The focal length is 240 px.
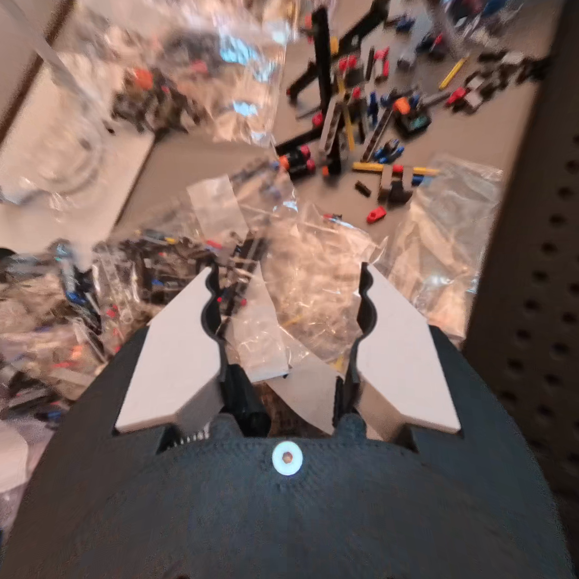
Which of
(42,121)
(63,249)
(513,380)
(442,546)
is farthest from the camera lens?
(42,121)

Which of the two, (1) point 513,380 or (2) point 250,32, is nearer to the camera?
(1) point 513,380

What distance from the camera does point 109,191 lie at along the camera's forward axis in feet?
0.795

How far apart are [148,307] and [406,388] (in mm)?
204

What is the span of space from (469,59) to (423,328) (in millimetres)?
280

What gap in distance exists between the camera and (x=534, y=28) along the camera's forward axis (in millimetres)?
213

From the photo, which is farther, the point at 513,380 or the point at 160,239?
the point at 160,239

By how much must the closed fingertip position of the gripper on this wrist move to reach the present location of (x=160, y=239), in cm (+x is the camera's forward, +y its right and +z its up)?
(7.6, -12.1, 3.1)

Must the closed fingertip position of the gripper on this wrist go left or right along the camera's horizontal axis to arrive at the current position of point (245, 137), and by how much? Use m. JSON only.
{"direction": "left", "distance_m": 0.043}

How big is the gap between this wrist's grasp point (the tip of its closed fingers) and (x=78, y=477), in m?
0.123

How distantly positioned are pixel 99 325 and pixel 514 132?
39.3 centimetres

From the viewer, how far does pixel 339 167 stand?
0.671ft

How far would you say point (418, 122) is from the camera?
0.677ft

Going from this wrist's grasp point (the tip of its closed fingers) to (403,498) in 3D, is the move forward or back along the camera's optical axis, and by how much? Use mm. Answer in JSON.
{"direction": "back", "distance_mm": 108}

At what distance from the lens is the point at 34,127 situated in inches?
10.44

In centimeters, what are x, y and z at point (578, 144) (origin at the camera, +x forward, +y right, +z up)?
(17.7, 21.1, 10.6)

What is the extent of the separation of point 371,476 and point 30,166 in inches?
15.43

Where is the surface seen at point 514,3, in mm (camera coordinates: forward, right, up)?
(216, 200, 254)

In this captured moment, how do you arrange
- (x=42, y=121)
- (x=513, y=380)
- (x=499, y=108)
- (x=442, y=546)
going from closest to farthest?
(x=442, y=546) → (x=513, y=380) → (x=499, y=108) → (x=42, y=121)

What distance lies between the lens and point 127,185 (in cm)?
24.1

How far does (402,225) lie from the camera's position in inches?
8.07

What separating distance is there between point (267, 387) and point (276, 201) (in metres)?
0.159

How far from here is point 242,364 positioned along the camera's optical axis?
0.619 feet

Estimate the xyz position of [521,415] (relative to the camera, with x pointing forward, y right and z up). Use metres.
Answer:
(0.159, 0.152, -0.082)

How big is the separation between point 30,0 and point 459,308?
58.8 centimetres

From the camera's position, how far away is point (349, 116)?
0.189m

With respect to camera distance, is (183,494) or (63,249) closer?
(183,494)
